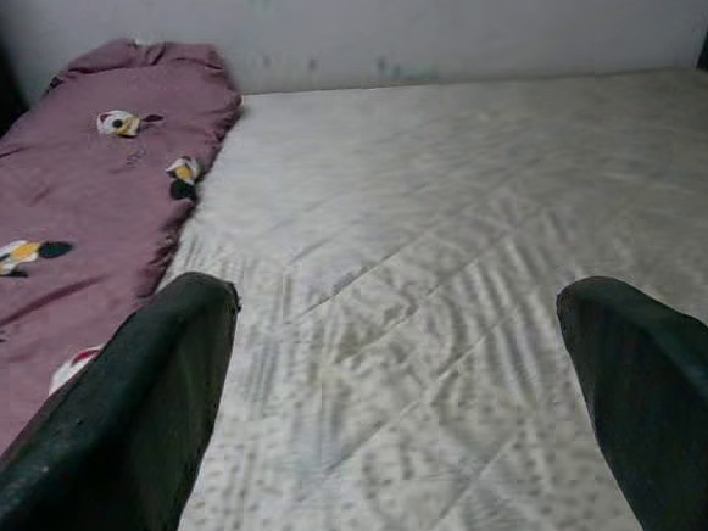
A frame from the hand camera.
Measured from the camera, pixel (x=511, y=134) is 102.2 centimetres away.
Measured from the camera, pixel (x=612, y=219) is 75.2 centimetres away.
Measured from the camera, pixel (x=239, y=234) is 78.2 centimetres away.
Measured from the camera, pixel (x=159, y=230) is 76.0 centimetres away.
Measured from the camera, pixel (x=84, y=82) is 118.1 centimetres away.
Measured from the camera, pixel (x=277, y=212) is 82.5 centimetres away.
